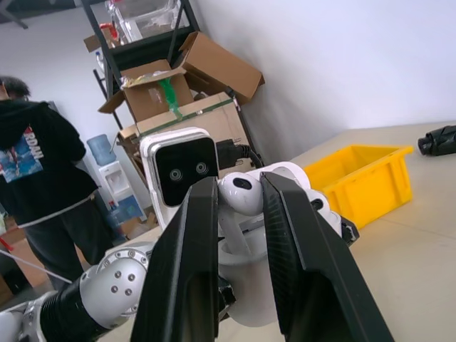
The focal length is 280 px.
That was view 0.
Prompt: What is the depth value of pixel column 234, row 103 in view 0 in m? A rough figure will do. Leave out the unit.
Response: 1.08

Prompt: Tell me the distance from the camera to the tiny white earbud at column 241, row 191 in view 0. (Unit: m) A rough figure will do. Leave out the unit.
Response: 0.10

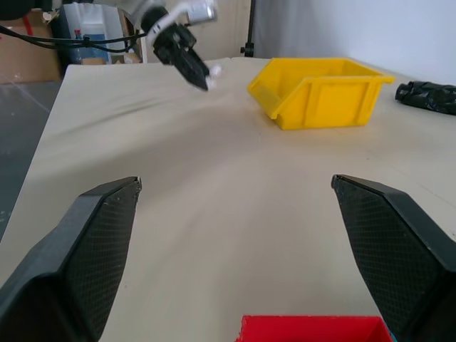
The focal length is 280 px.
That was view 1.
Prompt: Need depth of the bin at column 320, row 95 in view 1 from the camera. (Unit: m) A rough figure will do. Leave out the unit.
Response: 0.38

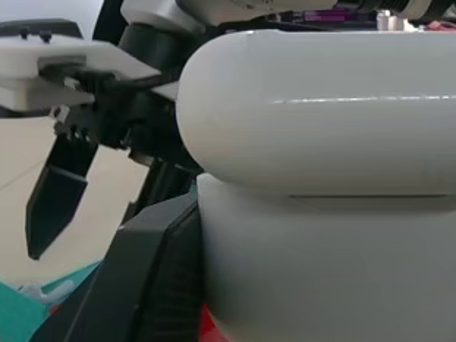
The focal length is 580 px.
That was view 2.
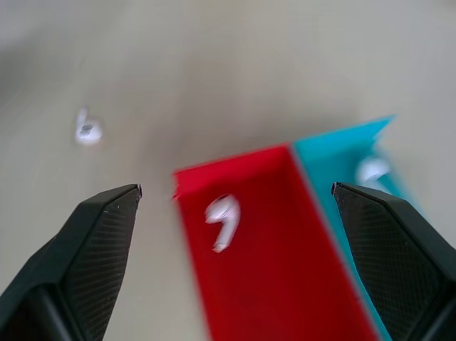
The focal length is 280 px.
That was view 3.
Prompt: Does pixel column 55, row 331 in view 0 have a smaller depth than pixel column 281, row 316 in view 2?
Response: No.

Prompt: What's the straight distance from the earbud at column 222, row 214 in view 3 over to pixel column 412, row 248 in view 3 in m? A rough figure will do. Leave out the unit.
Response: 0.15

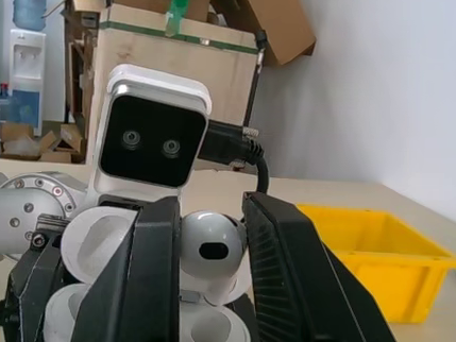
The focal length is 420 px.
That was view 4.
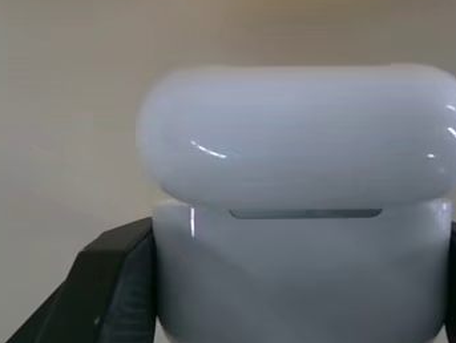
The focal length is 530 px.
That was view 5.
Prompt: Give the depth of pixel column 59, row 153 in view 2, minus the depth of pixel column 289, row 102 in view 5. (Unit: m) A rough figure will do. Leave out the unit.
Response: 0.24

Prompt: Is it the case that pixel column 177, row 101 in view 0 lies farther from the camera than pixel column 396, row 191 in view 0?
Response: Yes.

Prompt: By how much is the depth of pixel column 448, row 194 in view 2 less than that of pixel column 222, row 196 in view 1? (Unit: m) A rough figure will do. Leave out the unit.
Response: 0.20

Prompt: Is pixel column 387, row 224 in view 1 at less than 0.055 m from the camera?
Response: No.

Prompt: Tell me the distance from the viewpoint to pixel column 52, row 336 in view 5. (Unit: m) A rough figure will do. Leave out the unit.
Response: 0.06

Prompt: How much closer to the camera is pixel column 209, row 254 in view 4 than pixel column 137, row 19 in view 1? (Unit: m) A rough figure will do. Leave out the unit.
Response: 0.29

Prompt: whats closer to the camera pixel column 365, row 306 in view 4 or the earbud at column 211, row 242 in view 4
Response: pixel column 365, row 306 in view 4

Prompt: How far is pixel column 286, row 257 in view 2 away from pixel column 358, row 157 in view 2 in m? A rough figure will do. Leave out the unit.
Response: 0.02

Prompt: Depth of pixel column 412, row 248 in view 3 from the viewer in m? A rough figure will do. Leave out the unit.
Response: 0.06

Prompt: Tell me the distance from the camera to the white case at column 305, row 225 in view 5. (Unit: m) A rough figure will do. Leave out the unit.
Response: 0.08

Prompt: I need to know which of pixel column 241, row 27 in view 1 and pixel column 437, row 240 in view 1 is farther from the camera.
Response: pixel column 241, row 27 in view 1

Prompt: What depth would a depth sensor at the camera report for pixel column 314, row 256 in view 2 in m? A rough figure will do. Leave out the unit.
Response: 0.08

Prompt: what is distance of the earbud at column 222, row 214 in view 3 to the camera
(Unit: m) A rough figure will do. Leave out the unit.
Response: 0.20

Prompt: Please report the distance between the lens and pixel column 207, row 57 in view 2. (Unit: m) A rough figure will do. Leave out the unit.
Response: 0.08

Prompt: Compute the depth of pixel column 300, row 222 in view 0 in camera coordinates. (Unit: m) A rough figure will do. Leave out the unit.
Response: 0.07

